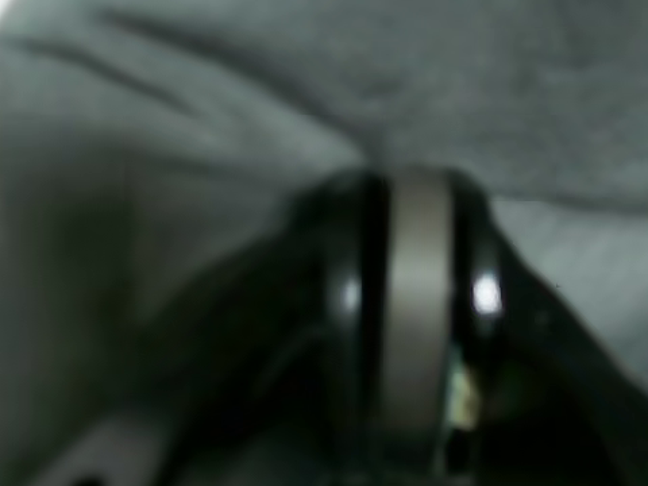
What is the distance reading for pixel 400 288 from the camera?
0.092m

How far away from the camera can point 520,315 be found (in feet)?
0.289

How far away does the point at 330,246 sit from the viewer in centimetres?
9.5

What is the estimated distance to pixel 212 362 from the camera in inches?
3.17

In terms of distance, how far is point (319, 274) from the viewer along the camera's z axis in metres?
0.093

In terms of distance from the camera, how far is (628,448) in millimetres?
65

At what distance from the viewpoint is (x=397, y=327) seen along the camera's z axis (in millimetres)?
92

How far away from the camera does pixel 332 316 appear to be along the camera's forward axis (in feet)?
0.296
